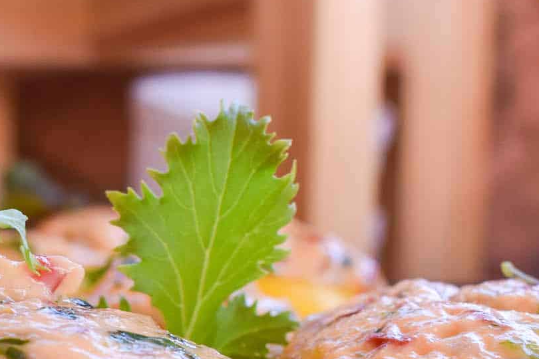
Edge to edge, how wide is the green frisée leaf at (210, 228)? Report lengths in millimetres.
~21 millimetres.
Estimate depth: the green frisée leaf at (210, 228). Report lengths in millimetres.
~234 millimetres.
